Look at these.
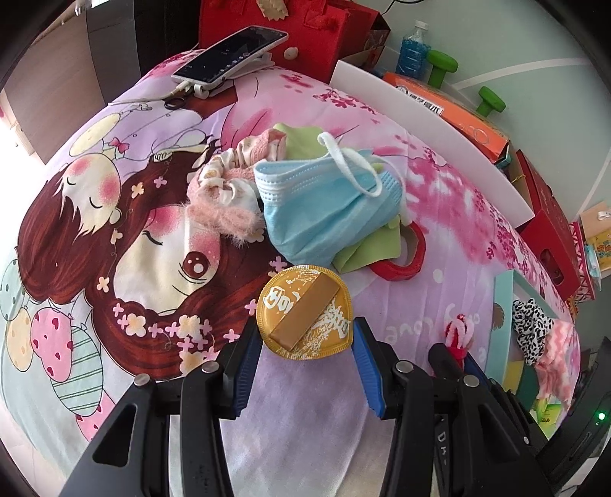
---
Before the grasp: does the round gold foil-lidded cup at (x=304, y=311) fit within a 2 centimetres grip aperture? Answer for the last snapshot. No.
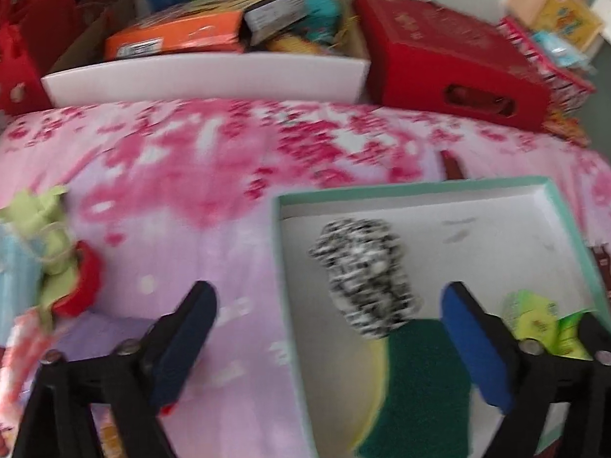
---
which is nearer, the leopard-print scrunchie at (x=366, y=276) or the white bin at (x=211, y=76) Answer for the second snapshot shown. The leopard-print scrunchie.
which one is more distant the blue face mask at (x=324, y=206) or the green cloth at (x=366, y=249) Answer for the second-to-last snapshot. The green cloth.
